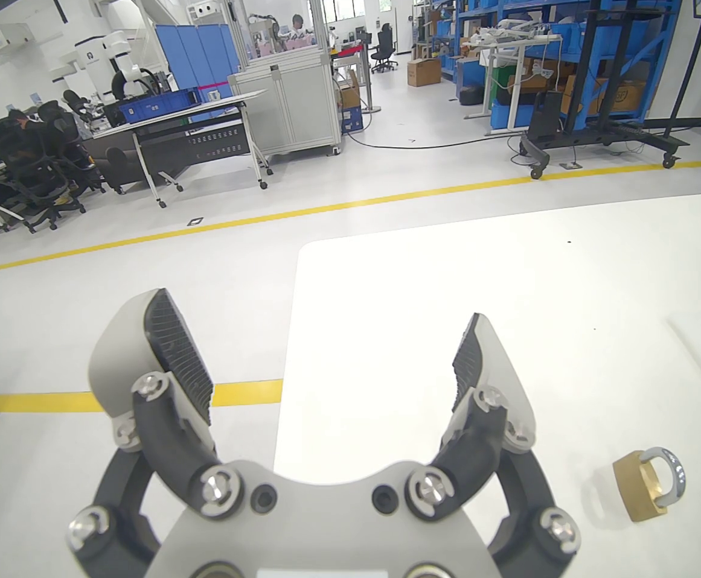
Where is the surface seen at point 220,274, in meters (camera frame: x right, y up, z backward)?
(-0.775, 0.086, -1.674)

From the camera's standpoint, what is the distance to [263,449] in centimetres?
91.0

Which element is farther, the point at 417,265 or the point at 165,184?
the point at 165,184

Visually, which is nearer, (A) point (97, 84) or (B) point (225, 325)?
(B) point (225, 325)

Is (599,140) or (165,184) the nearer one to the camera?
(599,140)

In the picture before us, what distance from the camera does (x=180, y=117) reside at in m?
2.40

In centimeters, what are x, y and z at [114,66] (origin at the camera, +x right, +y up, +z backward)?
(-243.3, 232.3, -268.9)

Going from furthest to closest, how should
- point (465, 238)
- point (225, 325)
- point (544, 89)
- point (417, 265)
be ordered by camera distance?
point (544, 89), point (225, 325), point (465, 238), point (417, 265)

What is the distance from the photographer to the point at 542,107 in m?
1.95

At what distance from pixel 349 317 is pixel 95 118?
401.3cm

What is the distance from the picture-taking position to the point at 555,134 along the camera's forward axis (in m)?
2.16

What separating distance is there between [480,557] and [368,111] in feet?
14.99

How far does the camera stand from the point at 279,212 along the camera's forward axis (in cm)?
219.4

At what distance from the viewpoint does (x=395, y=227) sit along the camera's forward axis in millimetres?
1838

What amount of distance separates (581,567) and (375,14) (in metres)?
7.62

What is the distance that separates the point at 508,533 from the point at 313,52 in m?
3.22

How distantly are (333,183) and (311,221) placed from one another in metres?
0.64

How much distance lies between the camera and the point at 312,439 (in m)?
0.27

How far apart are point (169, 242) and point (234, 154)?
111.3cm

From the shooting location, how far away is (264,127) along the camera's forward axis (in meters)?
2.81

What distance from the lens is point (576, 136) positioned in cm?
213.5

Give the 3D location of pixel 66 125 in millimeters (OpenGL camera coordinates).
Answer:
(-3072, 1795, -2767)

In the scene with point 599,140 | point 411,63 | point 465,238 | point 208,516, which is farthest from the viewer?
point 411,63
